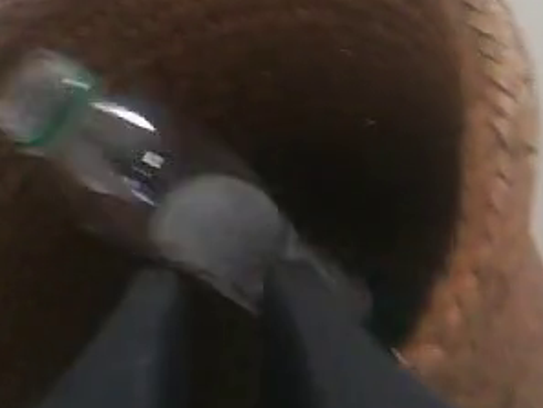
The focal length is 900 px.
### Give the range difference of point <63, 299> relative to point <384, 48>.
87 millimeters.

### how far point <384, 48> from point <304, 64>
52 millimeters.

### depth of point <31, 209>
391 millimeters.

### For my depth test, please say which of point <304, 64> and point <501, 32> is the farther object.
Point <304, 64>.

